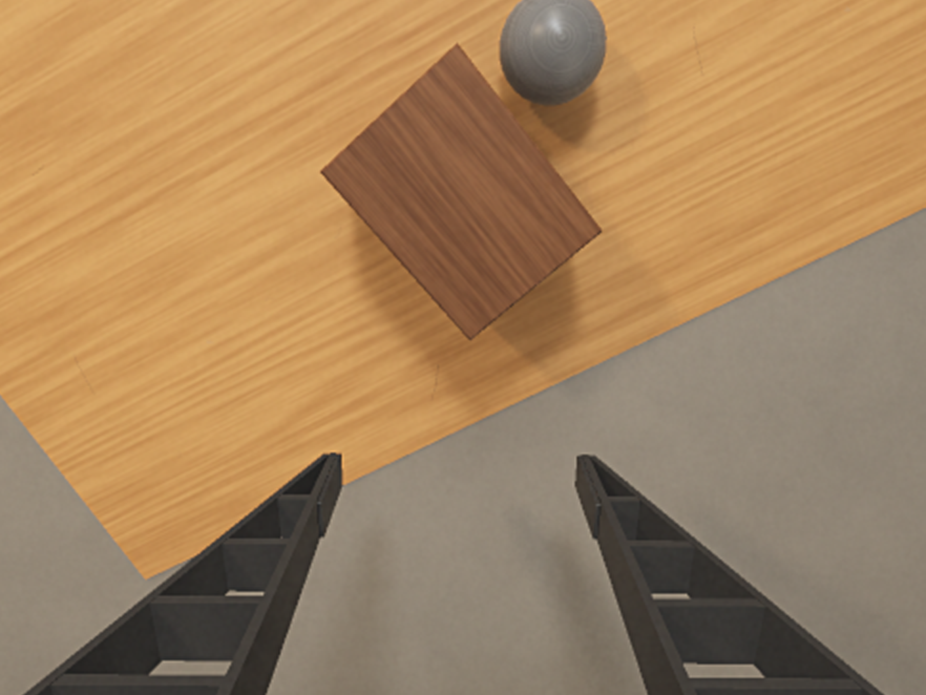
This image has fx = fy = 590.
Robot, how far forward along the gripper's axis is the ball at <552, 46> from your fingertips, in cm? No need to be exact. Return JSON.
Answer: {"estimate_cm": 4}
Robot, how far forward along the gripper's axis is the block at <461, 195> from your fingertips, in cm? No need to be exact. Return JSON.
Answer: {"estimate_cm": 2}
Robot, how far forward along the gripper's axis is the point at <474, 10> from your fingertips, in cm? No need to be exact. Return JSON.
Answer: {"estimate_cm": 7}
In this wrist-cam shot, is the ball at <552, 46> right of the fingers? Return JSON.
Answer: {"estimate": true}
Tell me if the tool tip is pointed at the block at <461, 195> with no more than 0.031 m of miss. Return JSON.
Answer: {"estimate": false}
